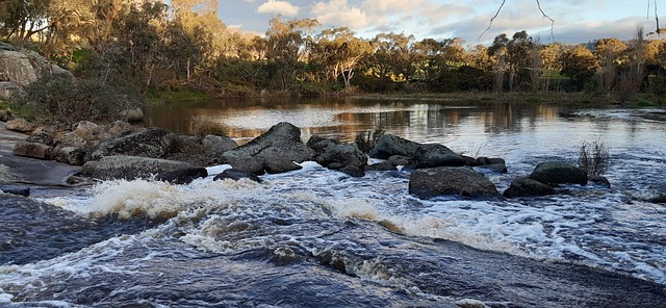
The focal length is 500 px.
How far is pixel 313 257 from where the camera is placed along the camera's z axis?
6430 millimetres

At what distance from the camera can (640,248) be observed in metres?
7.38

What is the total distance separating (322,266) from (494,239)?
3207 millimetres

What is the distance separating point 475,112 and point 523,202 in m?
30.1

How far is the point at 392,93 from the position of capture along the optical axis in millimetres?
79375

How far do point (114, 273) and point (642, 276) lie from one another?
6.41 metres

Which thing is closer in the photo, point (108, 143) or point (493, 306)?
point (493, 306)

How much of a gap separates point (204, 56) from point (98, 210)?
218 ft

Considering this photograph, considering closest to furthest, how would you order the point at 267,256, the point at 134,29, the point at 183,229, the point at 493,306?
the point at 493,306
the point at 267,256
the point at 183,229
the point at 134,29

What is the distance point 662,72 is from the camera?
59.3 metres

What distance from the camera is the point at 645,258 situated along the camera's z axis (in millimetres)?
6922

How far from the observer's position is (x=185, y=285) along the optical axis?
17.7 feet

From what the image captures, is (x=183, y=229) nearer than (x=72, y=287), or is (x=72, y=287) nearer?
(x=72, y=287)

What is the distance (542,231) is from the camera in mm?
8297

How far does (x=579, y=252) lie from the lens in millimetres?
7215

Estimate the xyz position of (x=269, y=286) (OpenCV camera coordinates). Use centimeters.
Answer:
(-69, 142, 537)

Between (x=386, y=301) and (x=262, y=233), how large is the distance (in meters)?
2.91

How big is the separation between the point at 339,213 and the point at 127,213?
3639mm

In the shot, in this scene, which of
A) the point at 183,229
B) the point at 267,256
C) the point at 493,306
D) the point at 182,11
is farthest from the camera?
the point at 182,11

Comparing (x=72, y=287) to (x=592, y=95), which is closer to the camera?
(x=72, y=287)

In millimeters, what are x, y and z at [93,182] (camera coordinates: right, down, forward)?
(-5548, 662, 11562)

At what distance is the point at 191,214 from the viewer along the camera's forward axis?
27.5ft

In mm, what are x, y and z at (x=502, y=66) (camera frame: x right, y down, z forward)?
(23340, -12137, 69000)
